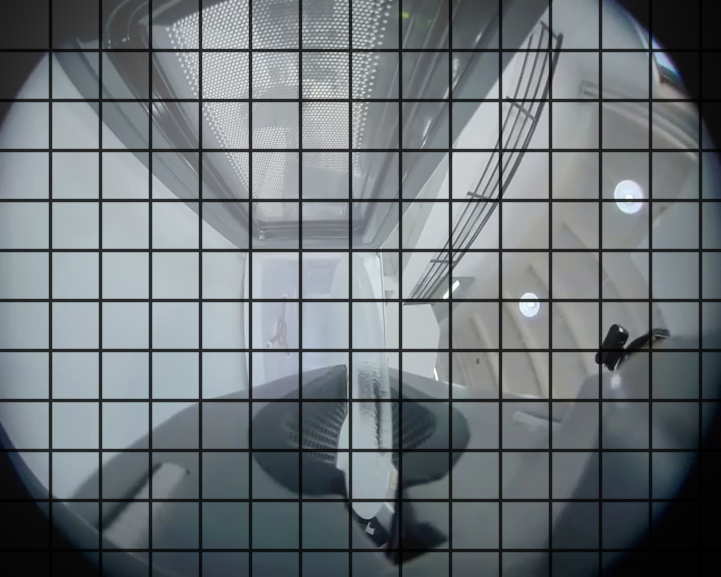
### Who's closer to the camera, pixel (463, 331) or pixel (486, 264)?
Pixel (463, 331) and pixel (486, 264) differ in depth, and the closer of them is pixel (486, 264).

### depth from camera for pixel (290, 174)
In this image, the depth of pixel (290, 174) is roughly 0.14 meters.

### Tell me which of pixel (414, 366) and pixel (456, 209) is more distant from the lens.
Of pixel (414, 366) and pixel (456, 209), the camera is farther from pixel (414, 366).

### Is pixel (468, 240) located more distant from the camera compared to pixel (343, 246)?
yes

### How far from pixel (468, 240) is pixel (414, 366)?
The straight-line distance between pixel (414, 366) and pixel (468, 240) is 2.99 meters.

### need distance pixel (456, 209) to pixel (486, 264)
Pixel (456, 209) and pixel (486, 264) are 2.19 meters apart.

